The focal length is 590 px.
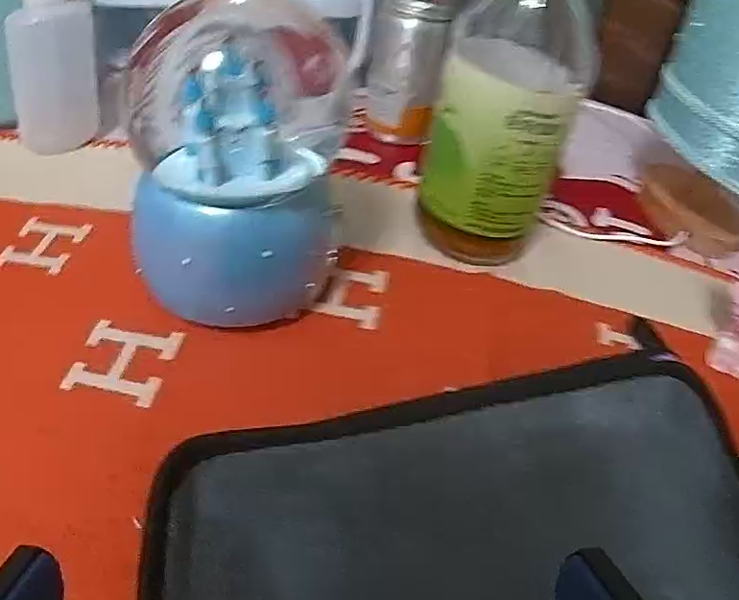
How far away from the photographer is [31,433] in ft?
0.737

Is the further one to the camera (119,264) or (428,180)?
(428,180)

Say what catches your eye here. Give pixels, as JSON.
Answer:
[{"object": "blue-based glass snow globe", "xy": [234, 158]}]

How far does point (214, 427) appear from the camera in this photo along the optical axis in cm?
24.4

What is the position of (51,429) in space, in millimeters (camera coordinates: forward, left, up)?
(228, 139, -54)

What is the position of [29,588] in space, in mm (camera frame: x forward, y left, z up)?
(83, 60, -50)

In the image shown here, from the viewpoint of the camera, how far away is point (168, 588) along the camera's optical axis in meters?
0.176

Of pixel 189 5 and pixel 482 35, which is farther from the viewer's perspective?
pixel 482 35

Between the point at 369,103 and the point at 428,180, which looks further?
the point at 369,103

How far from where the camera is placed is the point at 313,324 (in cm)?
29.3

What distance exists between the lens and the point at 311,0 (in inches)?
15.89

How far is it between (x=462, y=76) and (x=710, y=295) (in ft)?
0.799

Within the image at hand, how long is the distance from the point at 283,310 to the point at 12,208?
204mm

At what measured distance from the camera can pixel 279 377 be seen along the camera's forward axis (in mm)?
268

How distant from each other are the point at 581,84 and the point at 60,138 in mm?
335

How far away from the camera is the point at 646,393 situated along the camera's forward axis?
0.280m

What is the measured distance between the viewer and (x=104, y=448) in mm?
226

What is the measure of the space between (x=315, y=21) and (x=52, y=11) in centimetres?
21.5
